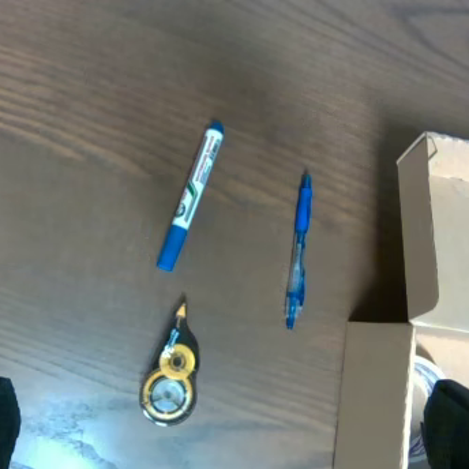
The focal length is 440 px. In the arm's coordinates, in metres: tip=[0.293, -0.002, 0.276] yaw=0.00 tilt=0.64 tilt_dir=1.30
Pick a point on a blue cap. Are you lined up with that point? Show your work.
Blue cap: pixel (176, 237)
Where the gripper would land if lowered straight down: (148, 338)
Offset right in the image ≈ 0.020 m
Offset up in the image ≈ 0.085 m
Image right, in the arm's axes = (cos(yaw), sin(yaw)) = (cos(0.00), sin(0.00)) = (1.000, 0.000)
Image up, in the arm's axes = (-sin(yaw), cos(yaw)) = (0.000, 1.000)
Move = offset right · image right + offset up · image up = 0.020 · (1.000, 0.000) + 0.085 · (0.000, 1.000) = (0.020, 0.085) m
New position = tip + move = (0.293, -0.002) + (0.020, 0.085) = (0.313, 0.083) m
Length of the move = √(0.020² + 0.085²) = 0.087 m
Lined up (within 0.02 m)? 0.087 ≥ 0.02, so no
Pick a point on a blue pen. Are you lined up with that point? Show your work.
Blue pen: pixel (293, 301)
Where the gripper would land if lowered straight down: (148, 338)
Offset right in the image ≈ 0.127 m
Offset up in the image ≈ 0.033 m
Image right, in the arm's axes = (cos(yaw), sin(yaw)) = (cos(0.00), sin(0.00)) = (1.000, 0.000)
Image up, in the arm's axes = (-sin(yaw), cos(yaw)) = (0.000, 1.000)
Move = offset right · image right + offset up · image up = 0.127 · (1.000, 0.000) + 0.033 · (0.000, 1.000) = (0.127, 0.033) m
New position = tip + move = (0.293, -0.002) + (0.127, 0.033) = (0.420, 0.031) m
Length of the move = √(0.127² + 0.033²) = 0.131 m
Lined up (within 0.02 m)? 0.131 ≥ 0.02, so no
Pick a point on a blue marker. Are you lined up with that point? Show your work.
Blue marker: pixel (191, 197)
Where the gripper would land if lowered straight down: (148, 338)
Offset right in the image ≈ 0.031 m
Offset up in the image ≈ 0.121 m
Image right, in the arm's axes = (cos(yaw), sin(yaw)) = (cos(0.00), sin(0.00)) = (1.000, 0.000)
Image up, in the arm's axes = (-sin(yaw), cos(yaw)) = (0.000, 1.000)
Move = offset right · image right + offset up · image up = 0.031 · (1.000, 0.000) + 0.121 · (0.000, 1.000) = (0.031, 0.121) m
New position = tip + move = (0.293, -0.002) + (0.031, 0.121) = (0.324, 0.119) m
Length of the move = √(0.031² + 0.121²) = 0.125 m
Lined up (within 0.02 m)? 0.125 ≥ 0.02, so no
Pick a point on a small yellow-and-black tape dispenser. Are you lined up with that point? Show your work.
Small yellow-and-black tape dispenser: pixel (167, 397)
Where the gripper would land if lowered straight down: (148, 338)
Offset right in the image ≈ 0.016 m
Offset up in the image ≈ -0.047 m
Image right, in the arm's axes = (cos(yaw), sin(yaw)) = (cos(0.00), sin(0.00)) = (1.000, 0.000)
Image up, in the arm's axes = (-sin(yaw), cos(yaw)) = (0.000, 1.000)
Move = offset right · image right + offset up · image up = 0.016 · (1.000, 0.000) + (-0.047) · (0.000, 1.000) = (0.016, -0.047) m
New position = tip + move = (0.293, -0.002) + (0.016, -0.047) = (0.309, -0.049) m
Length of the move = √(0.016² + (-0.047)²) = 0.050 m
Lined up (within 0.02 m)? 0.050 ≥ 0.02, so no
